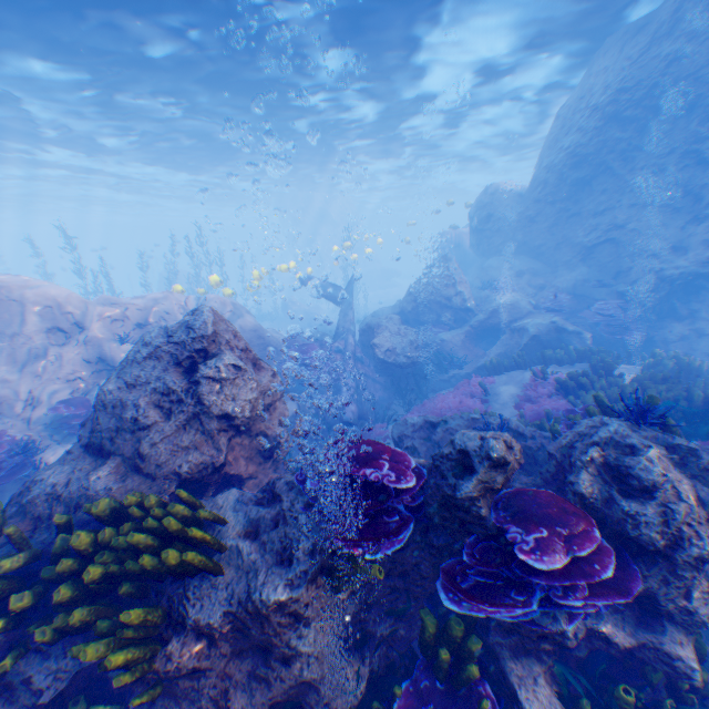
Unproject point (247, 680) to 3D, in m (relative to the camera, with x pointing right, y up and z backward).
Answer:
(-1.03, -3.15, -3.42)

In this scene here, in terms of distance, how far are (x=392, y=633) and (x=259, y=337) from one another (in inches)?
437

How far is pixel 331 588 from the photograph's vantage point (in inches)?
138

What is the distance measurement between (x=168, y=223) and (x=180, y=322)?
79555mm

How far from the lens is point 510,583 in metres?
3.37

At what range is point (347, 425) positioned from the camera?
12.0 m

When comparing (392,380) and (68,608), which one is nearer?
(68,608)

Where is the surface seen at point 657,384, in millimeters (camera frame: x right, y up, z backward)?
(6971, -701, -8156)

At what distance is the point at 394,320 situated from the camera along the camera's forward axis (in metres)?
15.3

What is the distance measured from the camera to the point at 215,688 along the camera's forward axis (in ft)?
11.1

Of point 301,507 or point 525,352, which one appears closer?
point 301,507

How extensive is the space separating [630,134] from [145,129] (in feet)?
77.6

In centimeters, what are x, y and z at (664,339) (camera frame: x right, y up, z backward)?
(1107, 53, -1268)

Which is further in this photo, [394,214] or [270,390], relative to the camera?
[394,214]

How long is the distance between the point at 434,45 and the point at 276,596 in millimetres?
17527

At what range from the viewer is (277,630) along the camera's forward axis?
10.8ft

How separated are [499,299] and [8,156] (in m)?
32.6

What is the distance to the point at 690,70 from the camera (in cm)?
1127

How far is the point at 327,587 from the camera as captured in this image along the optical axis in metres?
3.50

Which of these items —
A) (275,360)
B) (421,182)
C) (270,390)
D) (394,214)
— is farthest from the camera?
(394,214)

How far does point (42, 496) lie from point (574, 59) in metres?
21.9

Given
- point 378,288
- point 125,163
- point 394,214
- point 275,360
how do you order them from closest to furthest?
point 275,360 < point 125,163 < point 378,288 < point 394,214

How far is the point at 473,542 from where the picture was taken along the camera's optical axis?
348 centimetres
